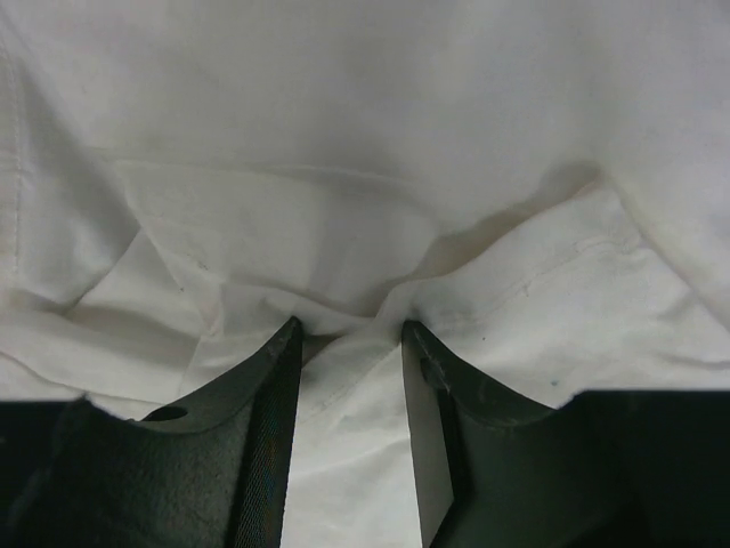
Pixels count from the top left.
Query: In this picture, how far from the camera is the cream cloth at (365, 137)?
a: 12.0 centimetres
b: 7.0 centimetres
c: 20.4 centimetres
d: 4.1 centimetres
Result: a
Query: As seen in the photo, which lies farther from the camera: the spot at (196, 142) or the spot at (61, 371)?
a: the spot at (196, 142)
b: the spot at (61, 371)
Result: b
Query: Which of the spot at (711, 204) and the spot at (419, 386) is at the greater distance from the camera?
a: the spot at (419, 386)
b: the spot at (711, 204)
Result: b
Query: Estimate how far from the lens the spot at (690, 49) is.
a: 11.2 centimetres
b: 6.1 centimetres
Result: a
Query: Determine whether the spot at (475, 118) is positioned at a distance of less than 6 centimetres from the camera.
a: No
b: Yes
Result: a
Query: From this vantage point, how far off is the spot at (50, 456)?
a: 3.1 centimetres
b: 6.4 centimetres
Result: a
Query: How long would a straight line from the cream cloth at (365, 137) to the spot at (419, 386) be?
a: 4.3 centimetres
b: 6.6 centimetres
Result: b
